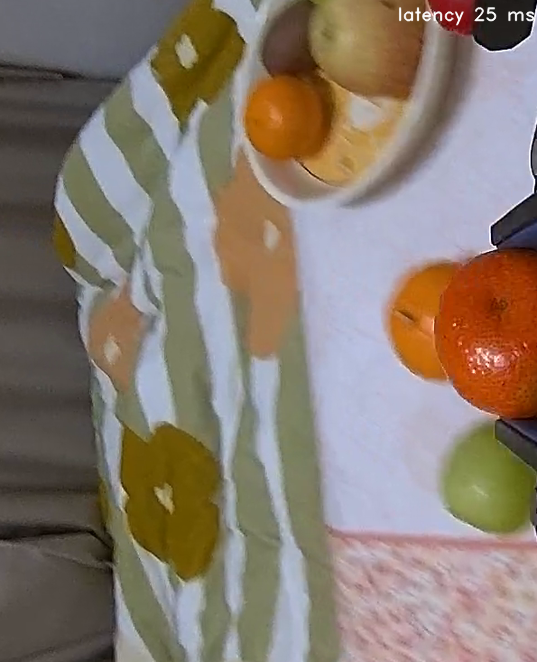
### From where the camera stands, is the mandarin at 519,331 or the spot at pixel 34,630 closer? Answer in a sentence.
It's the mandarin at 519,331.

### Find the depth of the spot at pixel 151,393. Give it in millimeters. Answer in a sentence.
It's roughly 1005 mm from the lens.

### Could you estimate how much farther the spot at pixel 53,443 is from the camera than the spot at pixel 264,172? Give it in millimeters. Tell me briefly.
Roughly 929 mm farther from the camera.

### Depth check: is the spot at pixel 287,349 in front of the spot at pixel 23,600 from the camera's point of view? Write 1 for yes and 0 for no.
1

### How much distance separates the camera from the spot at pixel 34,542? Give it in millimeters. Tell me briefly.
Around 1191 mm.

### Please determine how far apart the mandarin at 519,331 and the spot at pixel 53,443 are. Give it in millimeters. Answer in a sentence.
My estimate is 1384 mm.

